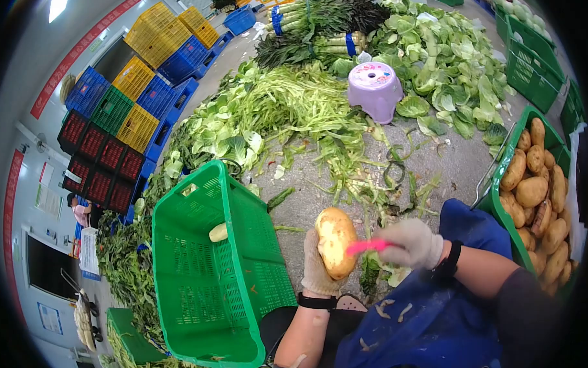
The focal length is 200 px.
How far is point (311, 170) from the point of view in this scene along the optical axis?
93.1 cm

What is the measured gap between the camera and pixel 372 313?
0.38 metres

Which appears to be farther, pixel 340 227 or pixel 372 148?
pixel 372 148

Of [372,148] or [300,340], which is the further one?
[372,148]

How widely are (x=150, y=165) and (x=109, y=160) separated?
498 millimetres

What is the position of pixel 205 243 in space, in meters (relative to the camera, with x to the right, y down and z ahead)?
(-0.469, 0.322, 0.950)

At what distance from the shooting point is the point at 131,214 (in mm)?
1495

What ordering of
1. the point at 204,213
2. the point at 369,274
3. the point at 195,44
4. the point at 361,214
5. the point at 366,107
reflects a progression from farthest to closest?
1. the point at 195,44
2. the point at 204,213
3. the point at 366,107
4. the point at 361,214
5. the point at 369,274

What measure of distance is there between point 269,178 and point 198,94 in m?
1.73

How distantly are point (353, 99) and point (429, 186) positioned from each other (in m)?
0.53

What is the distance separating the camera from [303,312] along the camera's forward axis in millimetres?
305

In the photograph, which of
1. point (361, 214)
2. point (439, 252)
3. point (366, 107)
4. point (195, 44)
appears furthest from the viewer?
point (195, 44)

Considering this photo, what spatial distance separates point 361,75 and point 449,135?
498 millimetres

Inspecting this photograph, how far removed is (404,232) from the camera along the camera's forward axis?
0.870 ft

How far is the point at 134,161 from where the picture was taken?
1.51 metres

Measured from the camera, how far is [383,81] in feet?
2.37

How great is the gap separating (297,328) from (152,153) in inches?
85.17

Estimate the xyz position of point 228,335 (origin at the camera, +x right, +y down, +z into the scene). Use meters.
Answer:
(-0.304, 0.724, 0.702)

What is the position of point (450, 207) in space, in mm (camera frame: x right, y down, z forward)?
(483, 77, 471)

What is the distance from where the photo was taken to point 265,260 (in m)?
0.64

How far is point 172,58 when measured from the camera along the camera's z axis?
189.6 centimetres

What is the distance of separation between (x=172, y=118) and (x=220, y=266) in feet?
6.06
